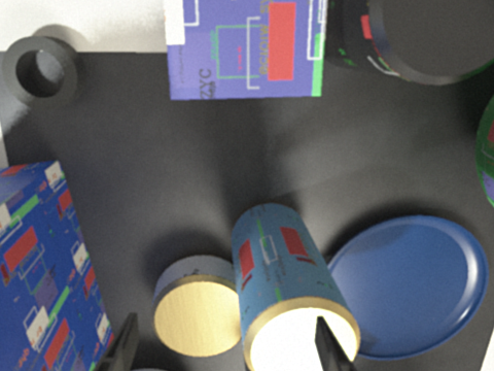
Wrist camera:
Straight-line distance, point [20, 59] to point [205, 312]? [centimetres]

23.5 centimetres

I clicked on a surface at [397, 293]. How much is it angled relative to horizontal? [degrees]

0°

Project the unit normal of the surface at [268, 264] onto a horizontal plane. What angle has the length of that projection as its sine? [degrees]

90°

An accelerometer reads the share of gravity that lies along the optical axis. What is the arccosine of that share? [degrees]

24°

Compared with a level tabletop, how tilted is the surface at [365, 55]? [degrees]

90°

